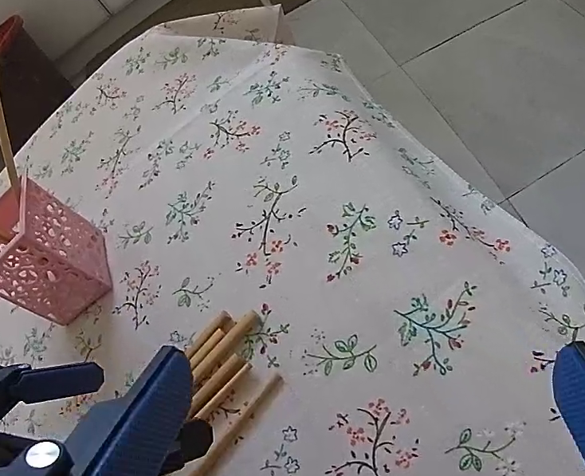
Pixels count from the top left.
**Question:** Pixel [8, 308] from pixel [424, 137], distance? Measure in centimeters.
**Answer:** around 56.3 cm

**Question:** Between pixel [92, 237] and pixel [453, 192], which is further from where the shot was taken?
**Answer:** pixel [92, 237]

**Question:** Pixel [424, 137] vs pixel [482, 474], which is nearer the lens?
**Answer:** pixel [482, 474]

